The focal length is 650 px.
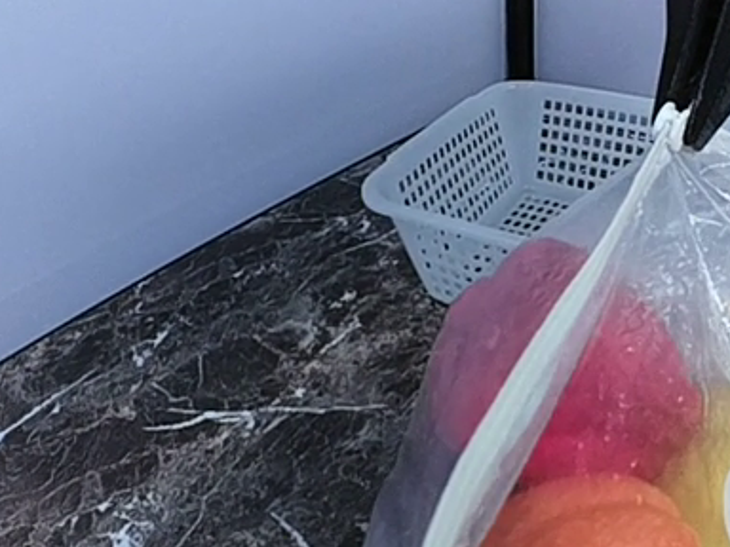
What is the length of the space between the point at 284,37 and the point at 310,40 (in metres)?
0.035

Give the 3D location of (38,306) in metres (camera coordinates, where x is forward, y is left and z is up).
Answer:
(0.552, 0.301, -0.032)

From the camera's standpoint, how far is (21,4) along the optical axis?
17.71 inches

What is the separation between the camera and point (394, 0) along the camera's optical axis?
71.6 cm

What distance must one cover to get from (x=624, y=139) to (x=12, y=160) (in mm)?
539

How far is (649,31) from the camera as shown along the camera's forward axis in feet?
2.436

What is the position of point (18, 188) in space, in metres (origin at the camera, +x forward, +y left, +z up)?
(0.505, 0.299, 0.070)

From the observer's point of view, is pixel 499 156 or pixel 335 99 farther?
pixel 335 99

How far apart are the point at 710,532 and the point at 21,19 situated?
0.556 m

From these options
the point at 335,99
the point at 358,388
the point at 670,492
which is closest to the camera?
the point at 670,492

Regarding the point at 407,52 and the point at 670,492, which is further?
the point at 407,52

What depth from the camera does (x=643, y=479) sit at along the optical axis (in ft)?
0.535

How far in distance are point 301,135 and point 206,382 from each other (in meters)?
0.327

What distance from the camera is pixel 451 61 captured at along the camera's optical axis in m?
0.815

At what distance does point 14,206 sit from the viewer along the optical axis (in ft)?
1.662

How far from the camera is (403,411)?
0.423m

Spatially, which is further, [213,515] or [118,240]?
[118,240]

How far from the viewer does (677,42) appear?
0.197 metres

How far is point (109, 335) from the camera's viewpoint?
20.70 inches

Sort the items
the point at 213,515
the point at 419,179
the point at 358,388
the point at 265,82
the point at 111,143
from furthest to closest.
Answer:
the point at 265,82 → the point at 111,143 → the point at 419,179 → the point at 358,388 → the point at 213,515

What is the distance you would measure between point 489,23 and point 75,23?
56.5 cm

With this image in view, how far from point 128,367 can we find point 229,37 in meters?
0.323

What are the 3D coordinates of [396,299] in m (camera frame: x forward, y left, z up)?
(0.519, -0.025, -0.020)
